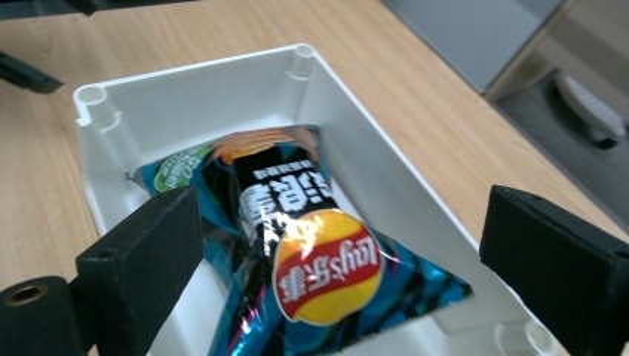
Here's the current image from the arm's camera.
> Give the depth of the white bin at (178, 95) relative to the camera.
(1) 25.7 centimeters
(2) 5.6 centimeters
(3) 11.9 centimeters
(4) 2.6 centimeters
1
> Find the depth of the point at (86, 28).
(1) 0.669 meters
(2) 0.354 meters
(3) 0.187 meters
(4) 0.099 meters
2
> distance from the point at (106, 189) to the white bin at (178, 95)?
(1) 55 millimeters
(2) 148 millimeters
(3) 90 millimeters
3
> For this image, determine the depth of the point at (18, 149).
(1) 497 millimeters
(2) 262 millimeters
2
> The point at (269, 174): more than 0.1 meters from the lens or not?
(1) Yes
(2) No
1
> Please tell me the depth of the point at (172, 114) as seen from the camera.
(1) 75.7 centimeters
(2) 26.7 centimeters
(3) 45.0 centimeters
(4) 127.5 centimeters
2
